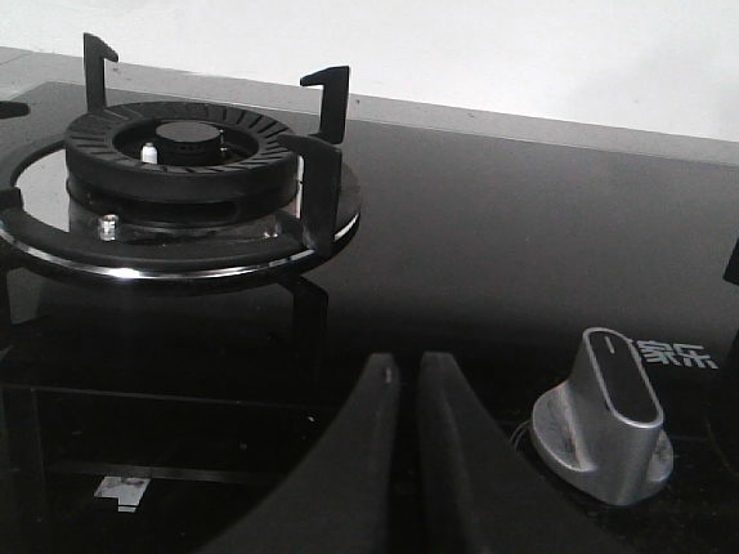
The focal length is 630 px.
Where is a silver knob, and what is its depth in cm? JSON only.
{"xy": [604, 416], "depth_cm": 17.6}
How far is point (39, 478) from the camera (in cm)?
17.2
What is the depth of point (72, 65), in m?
0.543
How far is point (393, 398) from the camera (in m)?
0.094
